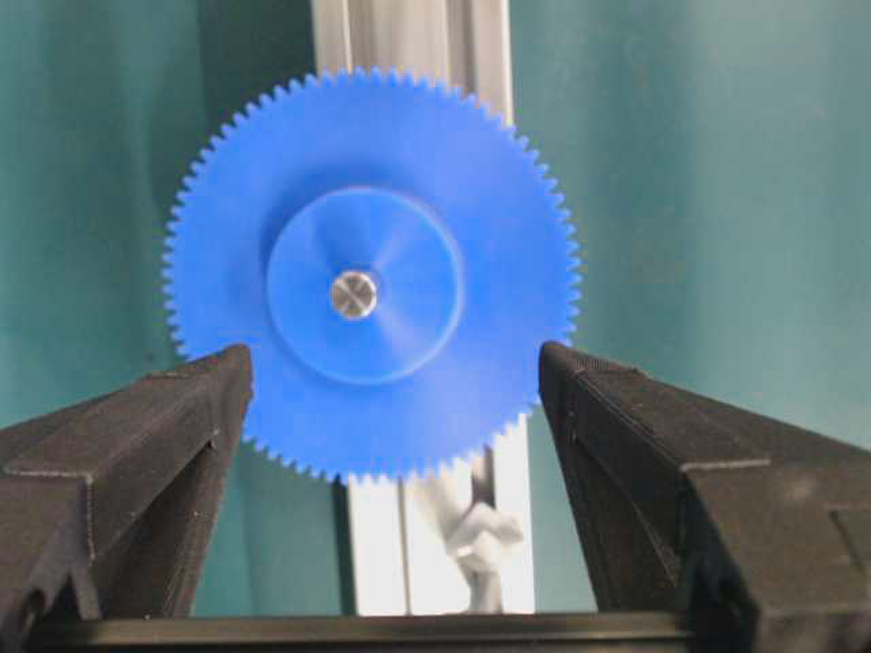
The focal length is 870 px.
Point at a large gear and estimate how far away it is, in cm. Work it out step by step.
Location: (410, 374)
Endpoints: (166, 273), (572, 273)
Size in the image = 572 − 166 = 406 px
Physical size ≈ 12.4 cm
Depth = focal length × physical size ÷ size in the image = 870 × 12.4 ÷ 406 = 26.6 cm
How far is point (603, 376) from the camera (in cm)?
13.6
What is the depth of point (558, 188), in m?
0.303
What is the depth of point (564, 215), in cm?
25.6
